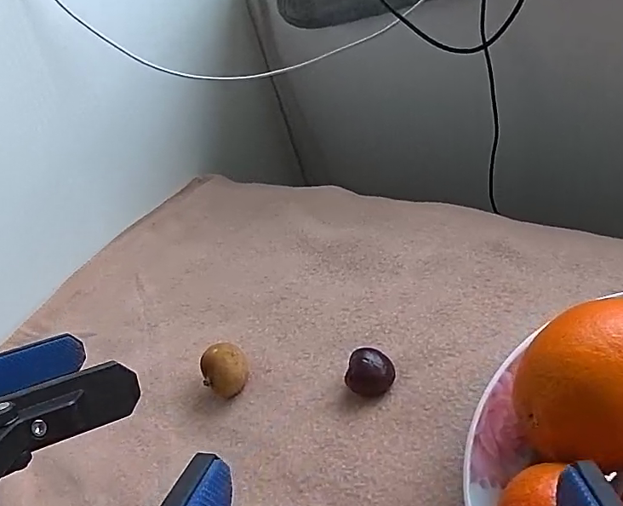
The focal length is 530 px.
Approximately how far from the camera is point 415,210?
0.37 m

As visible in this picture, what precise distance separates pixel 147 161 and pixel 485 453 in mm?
422

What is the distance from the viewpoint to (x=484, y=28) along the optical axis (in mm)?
401

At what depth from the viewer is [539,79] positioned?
0.40m

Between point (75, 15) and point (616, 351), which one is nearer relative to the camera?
point (616, 351)

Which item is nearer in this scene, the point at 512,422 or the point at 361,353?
the point at 512,422

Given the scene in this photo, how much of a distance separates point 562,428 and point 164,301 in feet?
0.99

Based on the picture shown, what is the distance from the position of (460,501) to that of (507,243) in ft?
0.57

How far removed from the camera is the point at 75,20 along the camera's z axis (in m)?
0.40

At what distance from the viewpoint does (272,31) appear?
0.55 meters

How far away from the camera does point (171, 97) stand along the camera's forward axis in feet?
1.64

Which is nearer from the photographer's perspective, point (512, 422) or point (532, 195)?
point (512, 422)

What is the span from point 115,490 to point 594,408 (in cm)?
24.0

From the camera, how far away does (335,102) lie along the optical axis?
56.0 centimetres

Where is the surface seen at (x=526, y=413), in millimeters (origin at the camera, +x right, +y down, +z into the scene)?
(72, 53, 160)

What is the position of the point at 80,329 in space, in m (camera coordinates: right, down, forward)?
(-0.188, 0.055, 0.392)

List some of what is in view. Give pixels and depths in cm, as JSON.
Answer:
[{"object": "dark plum", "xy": [370, 371], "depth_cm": 24.9}, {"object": "brown kiwi", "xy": [225, 370], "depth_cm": 27.7}]

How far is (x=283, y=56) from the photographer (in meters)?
0.57
